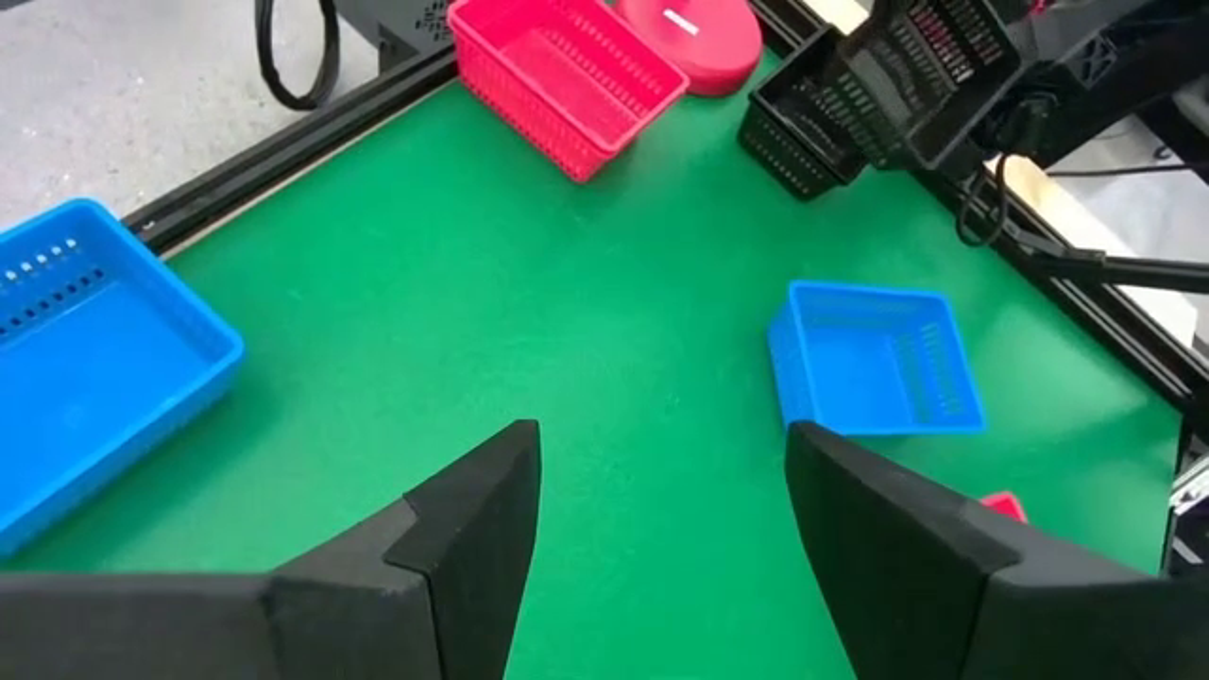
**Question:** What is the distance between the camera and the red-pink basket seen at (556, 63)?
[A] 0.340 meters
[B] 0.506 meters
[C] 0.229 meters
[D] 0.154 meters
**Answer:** [B] 0.506 meters

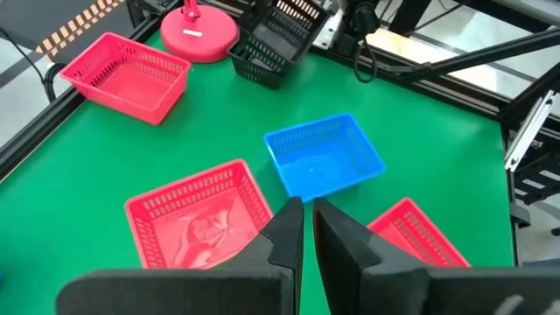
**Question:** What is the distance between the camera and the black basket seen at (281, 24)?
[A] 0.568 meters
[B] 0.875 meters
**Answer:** [A] 0.568 meters

